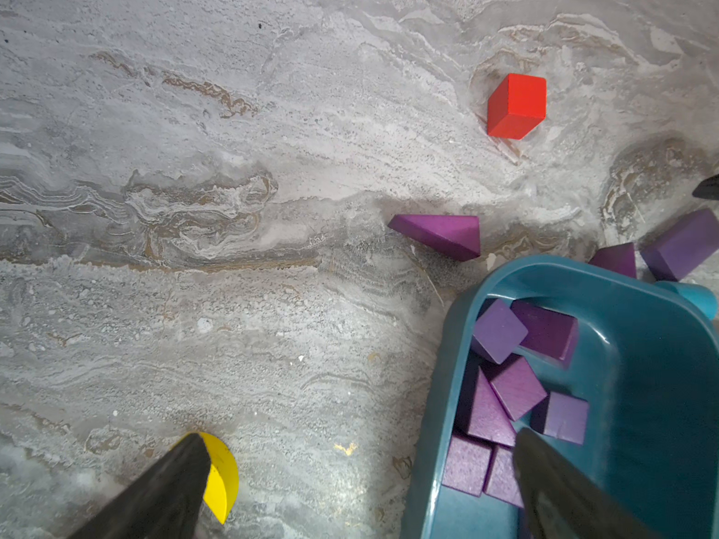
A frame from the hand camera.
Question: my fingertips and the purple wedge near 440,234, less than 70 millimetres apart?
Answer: nope

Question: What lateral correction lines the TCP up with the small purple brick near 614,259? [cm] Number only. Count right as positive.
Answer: 18.3

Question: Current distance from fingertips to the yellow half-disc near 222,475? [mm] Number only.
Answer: 139

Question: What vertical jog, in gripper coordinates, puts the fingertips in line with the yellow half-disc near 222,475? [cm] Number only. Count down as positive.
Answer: 9.9

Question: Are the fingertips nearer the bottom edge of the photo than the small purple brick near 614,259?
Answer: yep

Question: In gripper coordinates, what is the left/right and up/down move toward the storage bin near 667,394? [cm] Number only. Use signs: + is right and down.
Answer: [19.8, 6.9]

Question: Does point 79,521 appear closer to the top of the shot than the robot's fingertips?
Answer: nope

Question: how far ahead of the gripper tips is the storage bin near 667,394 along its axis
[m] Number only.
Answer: 0.081

